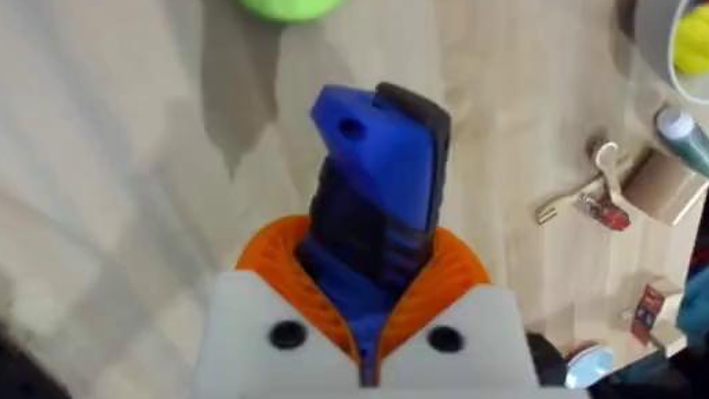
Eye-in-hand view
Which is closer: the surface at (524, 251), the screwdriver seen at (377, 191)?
the screwdriver seen at (377, 191)

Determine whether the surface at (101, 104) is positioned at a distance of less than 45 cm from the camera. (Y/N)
Y

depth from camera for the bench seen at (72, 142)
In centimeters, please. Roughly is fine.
33 cm

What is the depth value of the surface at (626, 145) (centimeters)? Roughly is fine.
51 cm

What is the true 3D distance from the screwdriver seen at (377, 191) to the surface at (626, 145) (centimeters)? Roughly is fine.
44 cm

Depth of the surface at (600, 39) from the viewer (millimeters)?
430 mm

